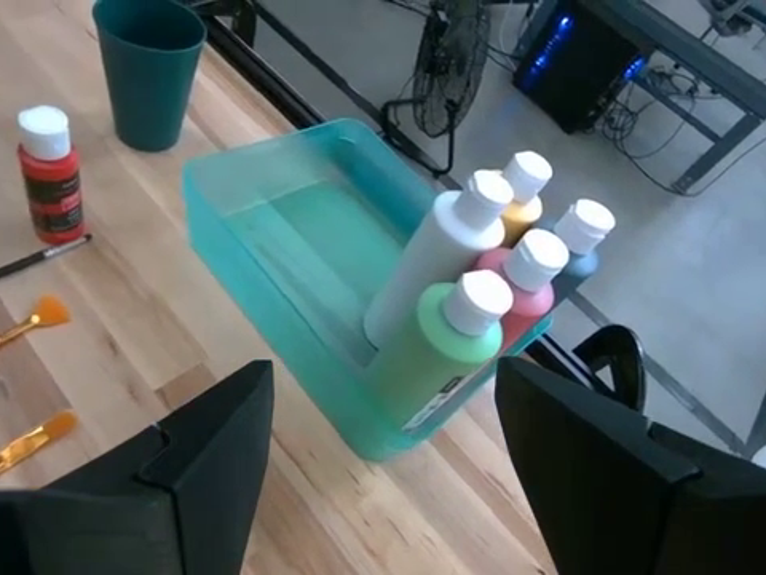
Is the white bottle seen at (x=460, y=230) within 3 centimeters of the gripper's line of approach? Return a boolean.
false
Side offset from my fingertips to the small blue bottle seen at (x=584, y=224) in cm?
right: 13.3 centimeters
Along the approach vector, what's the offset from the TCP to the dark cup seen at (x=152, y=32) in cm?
38.0 centimeters
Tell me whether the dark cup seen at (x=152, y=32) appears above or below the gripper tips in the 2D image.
above
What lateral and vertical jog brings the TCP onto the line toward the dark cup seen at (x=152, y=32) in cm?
left: 17.3 centimeters and up: 10.4 centimeters
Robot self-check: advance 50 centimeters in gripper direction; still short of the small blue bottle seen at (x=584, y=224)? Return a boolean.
false
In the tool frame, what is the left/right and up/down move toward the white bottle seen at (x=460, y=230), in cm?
right: 5.8 centimeters and down: 2.2 centimeters
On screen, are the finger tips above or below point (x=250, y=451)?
above
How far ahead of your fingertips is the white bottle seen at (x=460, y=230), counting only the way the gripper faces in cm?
20.8 centimeters
